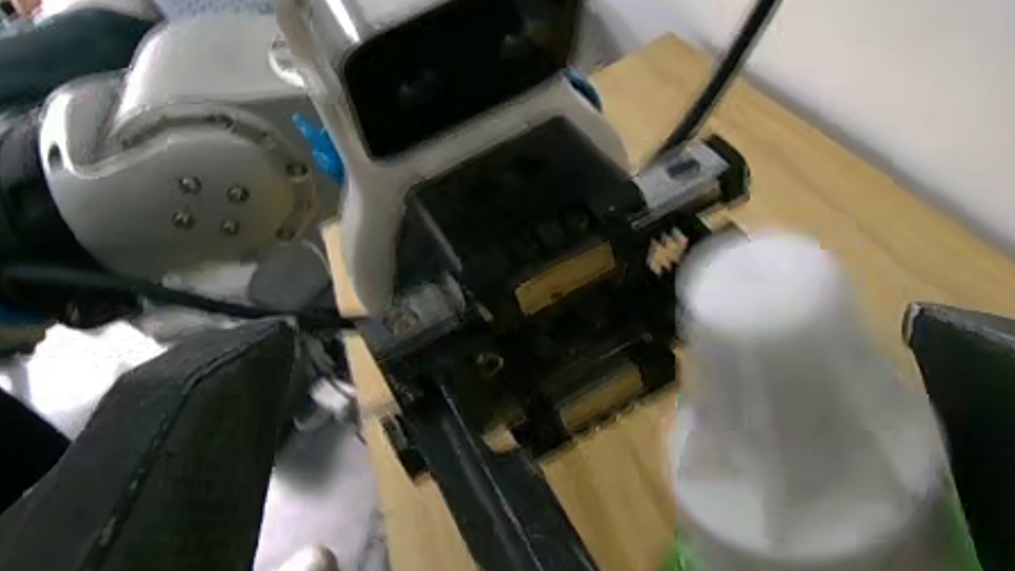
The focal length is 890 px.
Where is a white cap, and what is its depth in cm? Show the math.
Pixel: (809, 470)
Opposite edges: (671, 464), (938, 431)
Span in pixels = √((938 - 671)² + (464 - 431)²) = 269 px
Real span ≈ 2.6 cm
Distance from the camera = focal length × real span / span in pixels = 890 × 2.6 / 269 = 8.6 cm
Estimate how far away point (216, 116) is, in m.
0.228
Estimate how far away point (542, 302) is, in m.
0.158
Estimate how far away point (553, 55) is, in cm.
16.0
